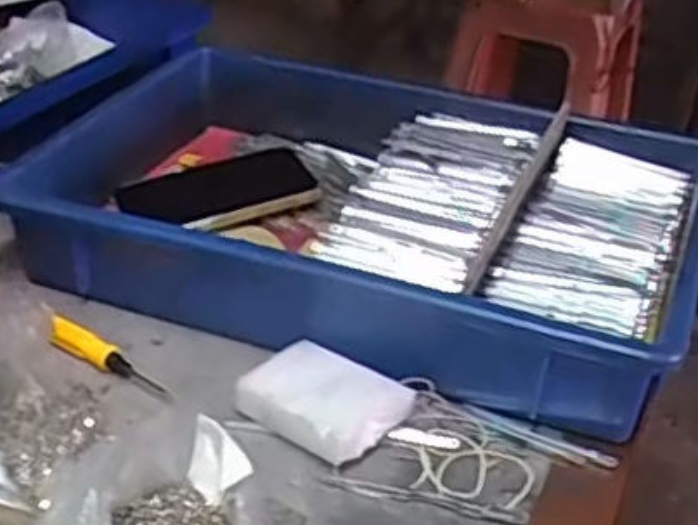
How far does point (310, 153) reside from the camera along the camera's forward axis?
78.3cm

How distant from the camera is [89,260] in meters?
0.61

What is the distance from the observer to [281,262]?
0.55 meters

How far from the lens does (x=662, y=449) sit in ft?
4.62

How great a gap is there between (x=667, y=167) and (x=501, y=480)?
0.958 feet

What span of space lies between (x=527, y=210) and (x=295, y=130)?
0.765 feet

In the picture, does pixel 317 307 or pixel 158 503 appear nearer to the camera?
pixel 158 503

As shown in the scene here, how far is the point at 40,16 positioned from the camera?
2.816 ft

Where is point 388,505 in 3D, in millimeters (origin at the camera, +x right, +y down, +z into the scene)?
(21, 125, 496)

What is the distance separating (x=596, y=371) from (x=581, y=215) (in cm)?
16.7

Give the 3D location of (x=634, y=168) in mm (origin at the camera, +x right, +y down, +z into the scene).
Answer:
(198, -64, 691)

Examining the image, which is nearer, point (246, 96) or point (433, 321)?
point (433, 321)

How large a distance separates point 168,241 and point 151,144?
24.3 cm

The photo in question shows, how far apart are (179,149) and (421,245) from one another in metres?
0.28

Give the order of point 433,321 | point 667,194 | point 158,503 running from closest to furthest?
1. point 158,503
2. point 433,321
3. point 667,194

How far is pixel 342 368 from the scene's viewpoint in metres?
0.55

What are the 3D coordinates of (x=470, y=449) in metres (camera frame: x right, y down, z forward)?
(0.066, 0.102, 0.530)

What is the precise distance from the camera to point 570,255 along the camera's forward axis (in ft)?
1.95

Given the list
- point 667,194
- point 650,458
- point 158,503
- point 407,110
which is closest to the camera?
point 158,503

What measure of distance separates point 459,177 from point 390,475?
24.6 cm

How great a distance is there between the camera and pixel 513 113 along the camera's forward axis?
28.29 inches

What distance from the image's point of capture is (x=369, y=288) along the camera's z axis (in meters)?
0.53

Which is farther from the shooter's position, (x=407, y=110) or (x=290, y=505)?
(x=407, y=110)
